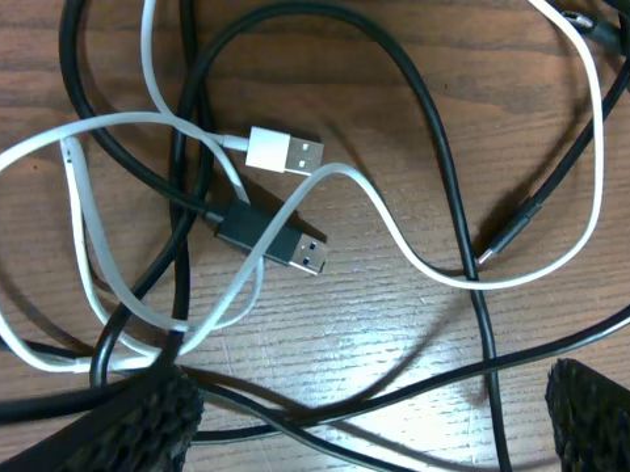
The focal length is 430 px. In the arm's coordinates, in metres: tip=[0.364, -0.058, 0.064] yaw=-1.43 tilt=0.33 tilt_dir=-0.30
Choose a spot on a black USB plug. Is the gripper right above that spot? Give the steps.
Black USB plug: at (297, 249)
Spot straight below the gripper: (339, 294)
Gap right in the image ≈ -0.016 m
Gap up in the image ≈ 0.018 m
Image right, in the arm's axes = (cos(yaw), sin(yaw)) = (cos(-1.43), sin(-1.43)) = (0.140, -0.990)
Image up, in the arm's axes = (-sin(yaw), cos(yaw)) = (0.990, 0.140)
Move = gap right * image right + gap up * image up = -0.016 * (0.140, -0.990) + 0.018 * (0.990, 0.140) = (0.016, 0.018) m
Target = tip + move = (0.364, -0.058) + (0.016, 0.018) = (0.380, -0.040) m
Length of the move = sqrt(0.016^2 + 0.018^2) = 0.024 m
Lined up (within 0.02 m)? 0.024 >= 0.02, so no
